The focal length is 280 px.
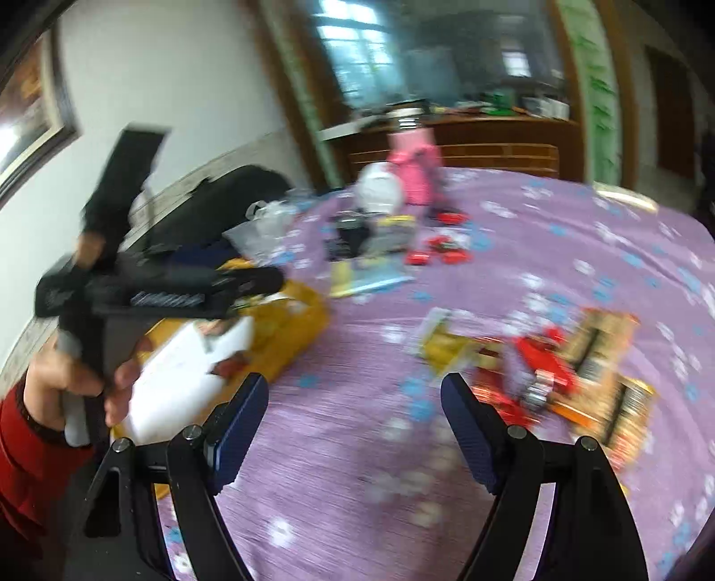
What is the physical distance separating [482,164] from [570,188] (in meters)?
0.653

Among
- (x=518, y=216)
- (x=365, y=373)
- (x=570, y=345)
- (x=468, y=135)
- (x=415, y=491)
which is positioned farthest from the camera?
(x=468, y=135)

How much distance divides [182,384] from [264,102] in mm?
1784

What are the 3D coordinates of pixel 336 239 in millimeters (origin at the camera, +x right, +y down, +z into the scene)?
(-27, -96, 410)

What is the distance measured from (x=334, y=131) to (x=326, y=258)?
1.071m

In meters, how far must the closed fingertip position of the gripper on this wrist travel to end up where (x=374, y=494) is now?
0.112

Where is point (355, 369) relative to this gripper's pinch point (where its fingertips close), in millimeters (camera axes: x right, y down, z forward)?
(0, 29, 133)

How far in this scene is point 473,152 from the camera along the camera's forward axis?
0.914 m

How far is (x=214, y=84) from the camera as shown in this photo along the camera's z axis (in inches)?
42.00

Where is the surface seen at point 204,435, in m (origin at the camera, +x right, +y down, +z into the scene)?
(-0.047, 0.041, 0.070)

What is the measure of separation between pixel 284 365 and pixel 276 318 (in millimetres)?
59

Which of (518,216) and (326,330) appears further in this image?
(518,216)

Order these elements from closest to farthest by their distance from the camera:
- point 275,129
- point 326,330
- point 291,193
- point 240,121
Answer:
point 326,330, point 291,193, point 240,121, point 275,129

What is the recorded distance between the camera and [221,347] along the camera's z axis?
338mm

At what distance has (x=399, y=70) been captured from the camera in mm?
2178

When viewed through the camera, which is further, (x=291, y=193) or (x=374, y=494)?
(x=291, y=193)

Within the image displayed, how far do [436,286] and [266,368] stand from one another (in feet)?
0.692

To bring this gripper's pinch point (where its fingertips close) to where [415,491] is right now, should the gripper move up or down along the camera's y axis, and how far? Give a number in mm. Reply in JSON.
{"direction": "down", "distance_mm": 99}

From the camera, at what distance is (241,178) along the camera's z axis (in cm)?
122.5

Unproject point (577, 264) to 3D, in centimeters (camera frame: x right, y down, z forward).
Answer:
(28.3, -4.8, 26.3)

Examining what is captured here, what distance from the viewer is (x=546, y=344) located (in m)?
0.191

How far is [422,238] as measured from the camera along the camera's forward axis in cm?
39.0

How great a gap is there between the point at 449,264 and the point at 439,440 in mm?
223

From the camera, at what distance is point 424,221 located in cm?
43.0

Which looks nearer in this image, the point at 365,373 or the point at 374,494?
the point at 374,494

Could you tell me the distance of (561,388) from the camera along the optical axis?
14.9cm

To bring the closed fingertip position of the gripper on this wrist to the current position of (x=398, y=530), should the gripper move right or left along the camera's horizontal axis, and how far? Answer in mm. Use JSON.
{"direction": "right", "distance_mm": 30}
